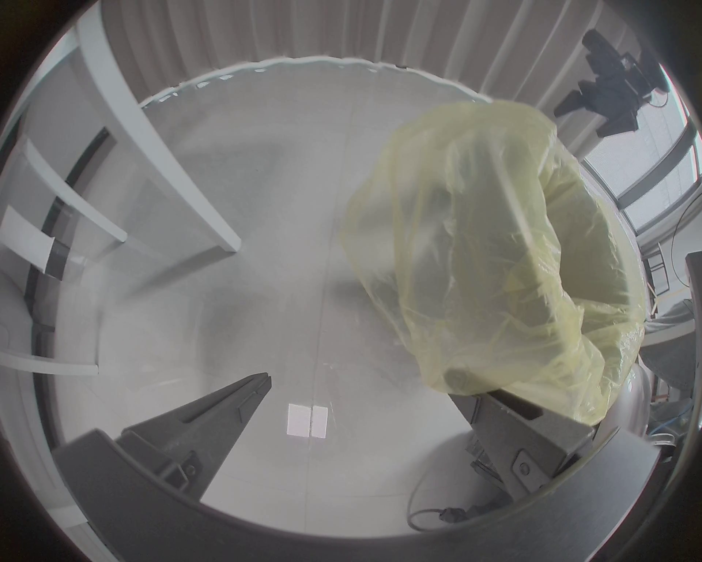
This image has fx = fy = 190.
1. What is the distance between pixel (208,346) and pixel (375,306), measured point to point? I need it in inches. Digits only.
11.1
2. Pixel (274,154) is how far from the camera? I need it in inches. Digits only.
14.7
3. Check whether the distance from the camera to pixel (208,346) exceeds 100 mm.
Yes
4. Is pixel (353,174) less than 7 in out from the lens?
No
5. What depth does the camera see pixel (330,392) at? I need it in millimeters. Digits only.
253
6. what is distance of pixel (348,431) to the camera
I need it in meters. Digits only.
0.236
